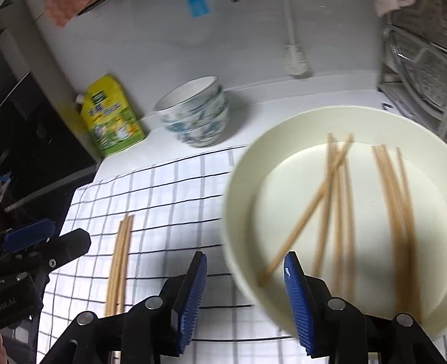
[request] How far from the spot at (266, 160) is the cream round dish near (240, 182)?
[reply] Roughly 5.6 cm.
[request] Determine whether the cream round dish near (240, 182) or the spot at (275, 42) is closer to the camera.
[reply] The cream round dish near (240, 182) is in front.
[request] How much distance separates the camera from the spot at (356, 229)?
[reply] Maybe 22.2 cm.
